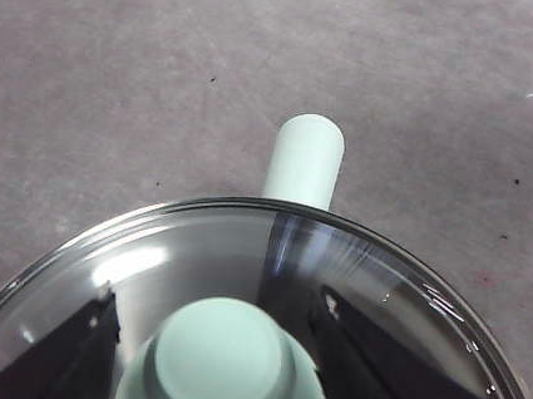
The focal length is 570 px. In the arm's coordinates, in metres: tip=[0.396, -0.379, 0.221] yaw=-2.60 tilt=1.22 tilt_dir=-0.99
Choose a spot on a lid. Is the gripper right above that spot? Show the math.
Lid: at (262, 251)
Going straight down, the gripper lands at: (219, 306)
Error right in the picture ~ 0.011 m
Error up in the picture ~ 0.057 m
Picture right, in the arm's axes = (cos(yaw), sin(yaw)) = (cos(-2.60), sin(-2.60)) = (-0.857, -0.516)
Picture up, in the arm's axes = (-sin(yaw), cos(yaw)) = (0.516, -0.857)
Move = error right * picture right + error up * picture up = 0.011 * (-0.857, -0.516) + 0.057 * (0.516, -0.857) = (0.020, -0.055) m
New position = tip + move = (0.396, -0.379) + (0.020, -0.055) = (0.416, -0.434) m
Length of the move = sqrt(0.020**2 + (-0.055)**2) = 0.059 m
Lined up (within 0.02 m)? 0.059 >= 0.02, so no
